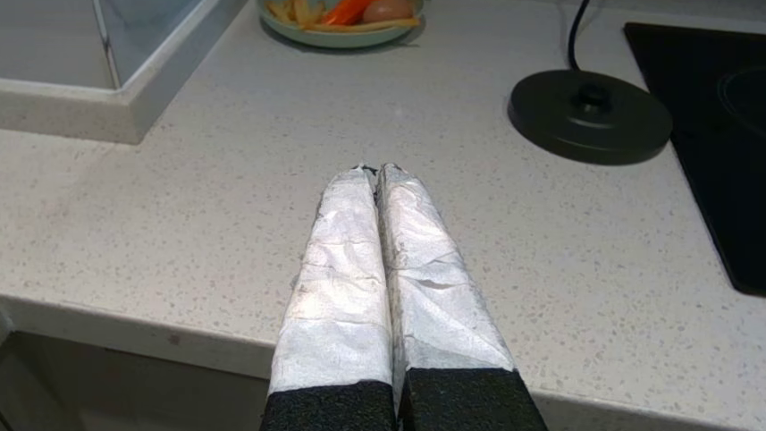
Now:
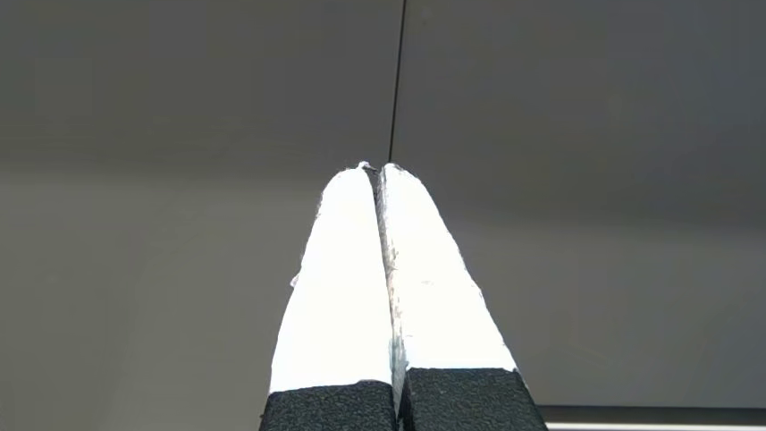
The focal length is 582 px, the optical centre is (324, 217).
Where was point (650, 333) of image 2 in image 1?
out of view
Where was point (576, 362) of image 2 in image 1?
out of view
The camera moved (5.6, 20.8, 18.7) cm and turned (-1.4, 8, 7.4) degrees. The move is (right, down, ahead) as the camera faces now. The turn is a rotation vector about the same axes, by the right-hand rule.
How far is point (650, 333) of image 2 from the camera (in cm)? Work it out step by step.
Match in image 1: out of view, so can't triangulate
Depth ≈ 37.8 cm
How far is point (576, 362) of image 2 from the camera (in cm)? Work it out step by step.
Match in image 1: out of view, so can't triangulate
Depth ≈ 40.1 cm
